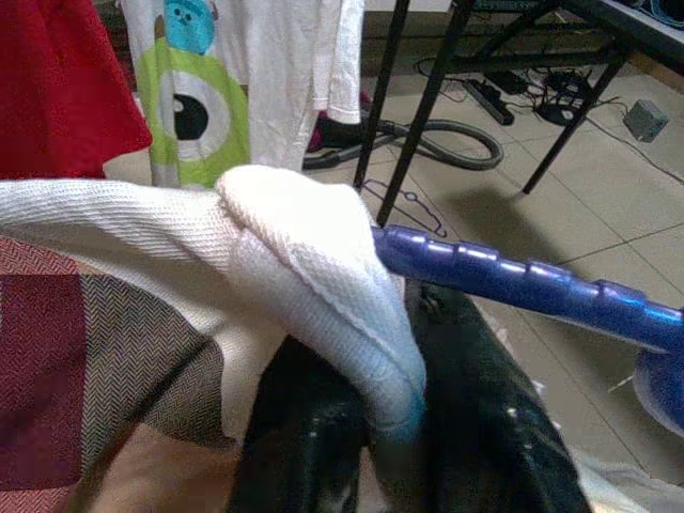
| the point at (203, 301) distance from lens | 9.2 centimetres |
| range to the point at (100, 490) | 10.0 centimetres |
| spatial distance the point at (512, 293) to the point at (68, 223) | 7.2 centimetres |
